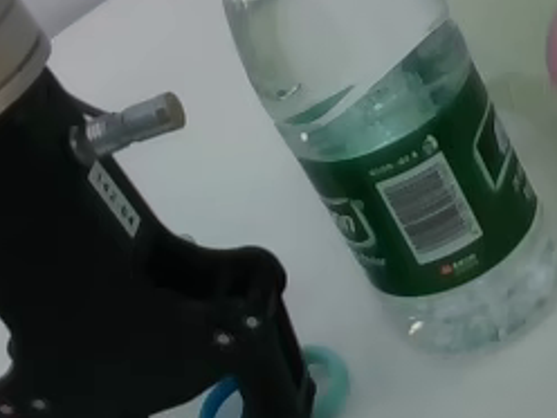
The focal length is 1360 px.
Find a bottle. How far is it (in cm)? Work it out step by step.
Position in the image: (364, 77)
Edges: (263, 102), (448, 15)
Size in pixels = √((448 - 263)² + (102 - 15)²) = 204 px
Physical size ≈ 5.6 cm
Depth = focal length · physical size / size in pixels = 1360 · 5.6 / 204 = 37.3 cm
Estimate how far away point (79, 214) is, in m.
0.318
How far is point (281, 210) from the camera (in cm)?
54.5
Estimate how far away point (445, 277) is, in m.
0.402
